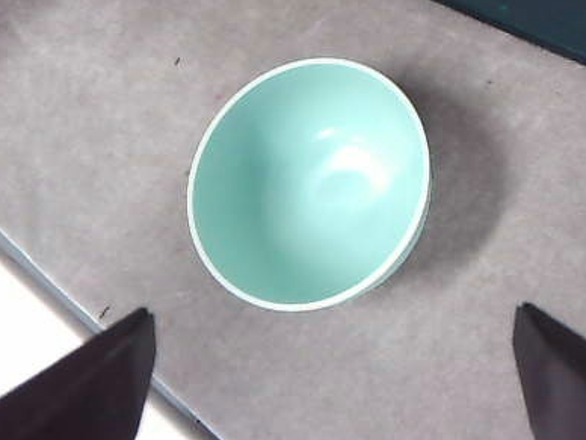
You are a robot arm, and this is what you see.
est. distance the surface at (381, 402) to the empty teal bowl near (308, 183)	11.8cm
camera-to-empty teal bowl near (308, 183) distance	36.8cm
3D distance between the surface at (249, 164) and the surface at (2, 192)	19.3cm
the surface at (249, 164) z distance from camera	36.4cm
